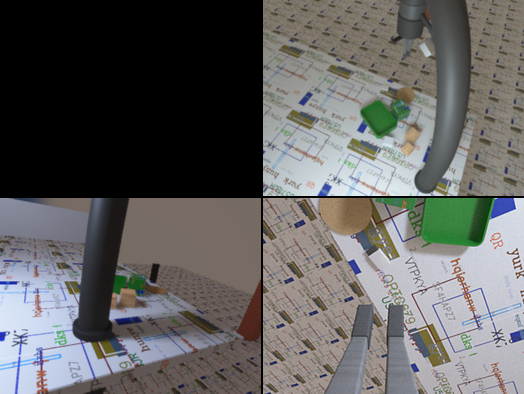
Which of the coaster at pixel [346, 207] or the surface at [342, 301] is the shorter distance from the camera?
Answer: the coaster at pixel [346, 207]
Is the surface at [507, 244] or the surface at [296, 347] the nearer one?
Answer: the surface at [507, 244]
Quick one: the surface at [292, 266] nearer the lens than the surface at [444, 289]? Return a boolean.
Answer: false
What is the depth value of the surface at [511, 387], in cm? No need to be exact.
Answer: 70 cm
